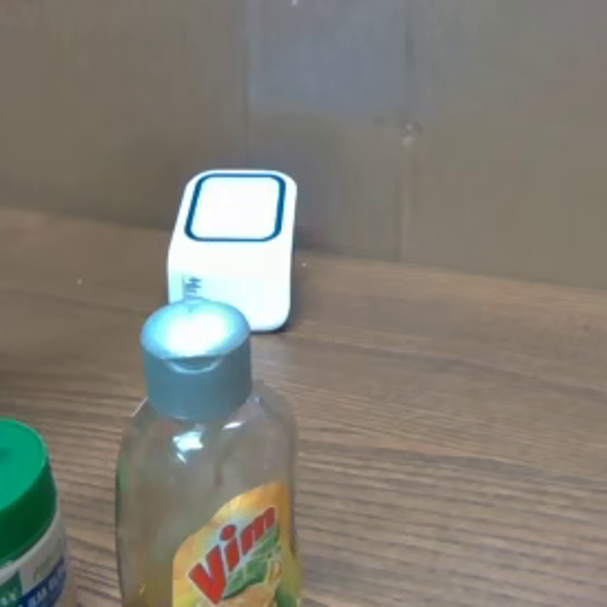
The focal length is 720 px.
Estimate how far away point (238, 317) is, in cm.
22.1
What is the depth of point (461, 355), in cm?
50.7
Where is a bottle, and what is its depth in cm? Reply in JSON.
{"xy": [209, 552], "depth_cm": 21.9}
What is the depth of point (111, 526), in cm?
35.4
